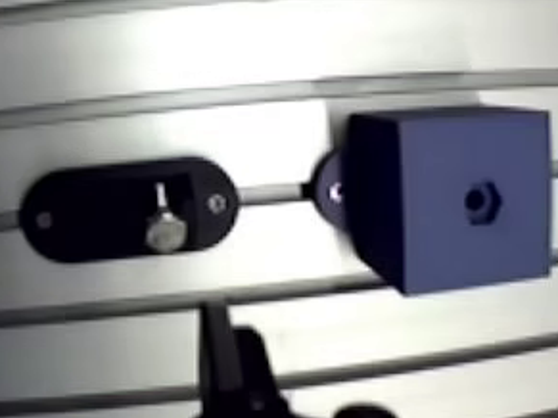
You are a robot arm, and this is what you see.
Pixel x=156, y=330 — depth? Use cm. No need to be exact. Use a full sentence.
The distance from the camera to pixel x=156, y=330 is 36 cm.
What distance is pixel x=451, y=280 from the camera at? Use cm. No need to be exact. Use a full sentence.
From the lens, pixel x=451, y=280 is about 31 cm away.
What is the distance between the camera and pixel x=399, y=395? Use cm. No need to be exact. Use a full sentence.
From the lens, pixel x=399, y=395 is about 39 cm away.
Determine the distance from pixel x=507, y=388 to pixel x=156, y=330. Use cm. No need to be exact. Use a full sentence.
The real-world distance between pixel x=507, y=388 and pixel x=156, y=330 is approximately 21 cm.
depth of pixel x=183, y=309
Use cm. No need to be exact. Use a full sentence.
Pixel x=183, y=309 lies at roughly 37 cm from the camera.
In this image, which is closer: pixel x=206, y=179 or pixel x=507, y=388? Use a full sentence.
Weighing pixel x=206, y=179 against pixel x=507, y=388 for camera distance, the nearer is pixel x=206, y=179.
At what distance from the camera does pixel x=557, y=215 appear? Use cm. No need to be exact. Use a full sentence.
Measured from the camera, pixel x=557, y=215 is 39 cm away.
